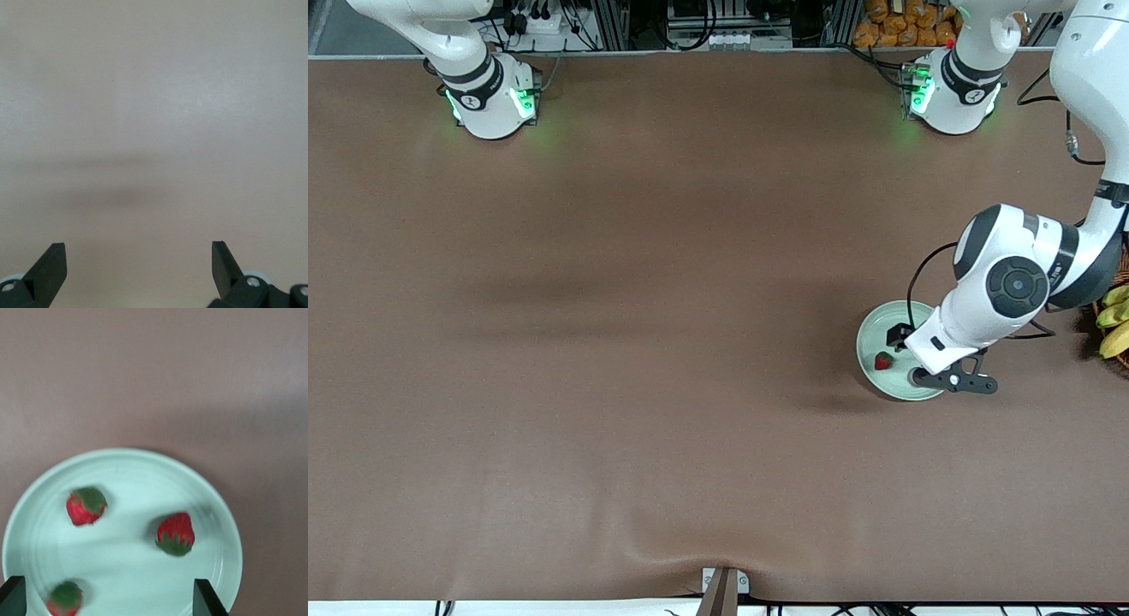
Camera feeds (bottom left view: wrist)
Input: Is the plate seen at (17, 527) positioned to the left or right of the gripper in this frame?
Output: It's left for the plate seen at (17, 527).
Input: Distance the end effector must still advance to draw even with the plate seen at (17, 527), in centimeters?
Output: 7.5 centimeters or so.
